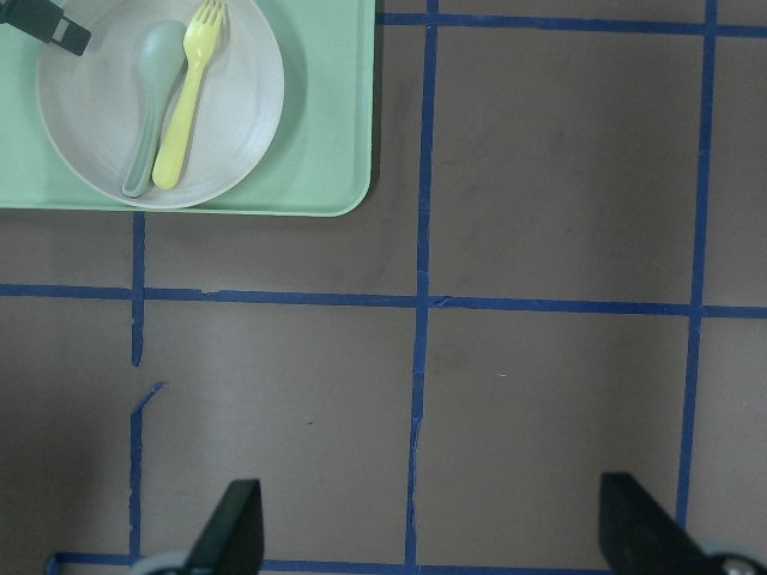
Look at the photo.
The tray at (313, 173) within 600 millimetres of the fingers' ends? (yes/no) Yes.
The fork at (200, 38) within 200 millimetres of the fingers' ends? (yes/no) No.
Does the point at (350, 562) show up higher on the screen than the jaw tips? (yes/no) No.
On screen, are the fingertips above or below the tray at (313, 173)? Below.
